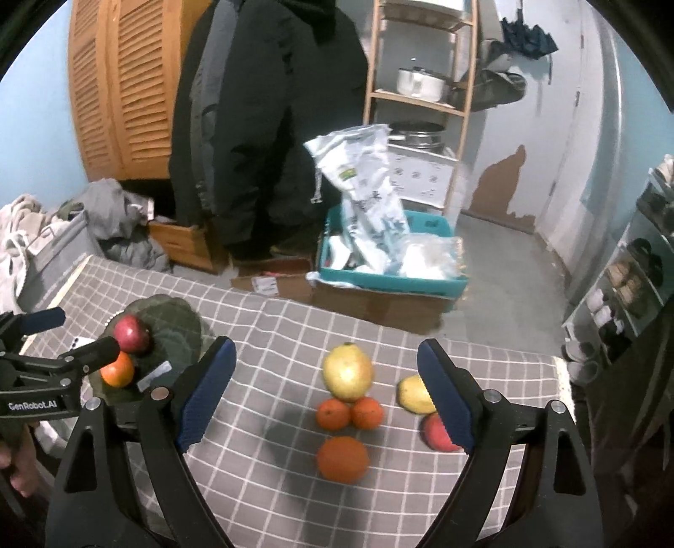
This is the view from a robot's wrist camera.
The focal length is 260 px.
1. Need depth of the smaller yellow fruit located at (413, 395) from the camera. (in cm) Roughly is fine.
30
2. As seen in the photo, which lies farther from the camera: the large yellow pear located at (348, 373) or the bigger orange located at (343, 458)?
large yellow pear
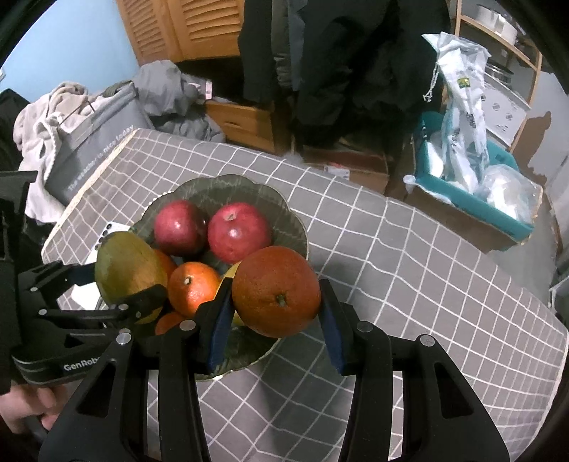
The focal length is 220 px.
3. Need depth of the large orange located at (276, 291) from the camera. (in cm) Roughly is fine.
9
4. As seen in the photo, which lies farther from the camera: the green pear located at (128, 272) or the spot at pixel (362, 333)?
green pear located at (128, 272)
